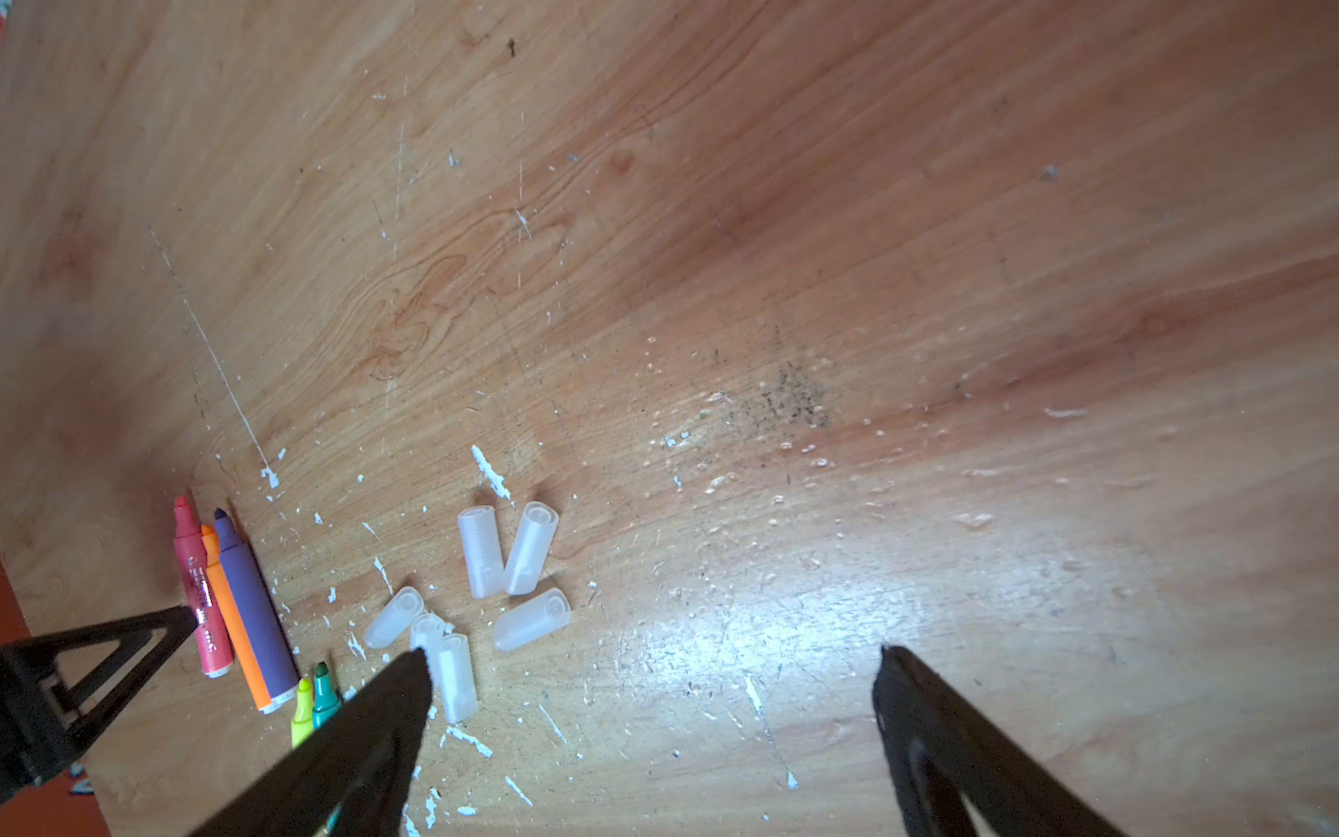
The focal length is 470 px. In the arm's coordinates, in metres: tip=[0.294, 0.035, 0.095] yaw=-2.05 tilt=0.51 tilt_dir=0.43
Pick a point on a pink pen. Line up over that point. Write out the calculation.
Pink pen: pixel (211, 635)
Spot straight below the gripper: (751, 523)
Error right in the picture ≈ -0.359 m
Error up in the picture ≈ -0.129 m
Picture right, in the arm's axes = (cos(yaw), sin(yaw)) = (cos(-2.05), sin(-2.05)) = (-0.461, -0.887)
Picture up, in the arm's axes = (-sin(yaw), cos(yaw)) = (0.887, -0.461)
Move = error right * picture right + error up * picture up = -0.359 * (-0.461, -0.887) + (-0.129) * (0.887, -0.461) = (0.051, 0.378) m
Goal = tip + move = (0.294, 0.035) + (0.051, 0.378) = (0.345, 0.413) m
Distance to move = sqrt(0.051^2 + 0.378^2) = 0.381 m
Lined up before the move (within 0.02 m)? 0.381 >= 0.02, so no
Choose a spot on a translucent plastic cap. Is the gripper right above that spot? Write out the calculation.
Translucent plastic cap: pixel (537, 530)
Spot straight below the gripper: (751, 523)
Error right in the picture ≈ -0.087 m
Error up in the picture ≈ -0.014 m
Picture right, in the arm's axes = (cos(yaw), sin(yaw)) = (cos(-2.05), sin(-2.05)) = (-0.461, -0.887)
Picture up, in the arm's axes = (-sin(yaw), cos(yaw)) = (0.887, -0.461)
Move = error right * picture right + error up * picture up = -0.087 * (-0.461, -0.887) + (-0.014) * (0.887, -0.461) = (0.028, 0.084) m
Goal = tip + move = (0.294, 0.035) + (0.028, 0.084) = (0.322, 0.119) m
Distance to move = sqrt(0.028^2 + 0.084^2) = 0.089 m
Lined up (within 0.02 m)? 0.089 >= 0.02, so no
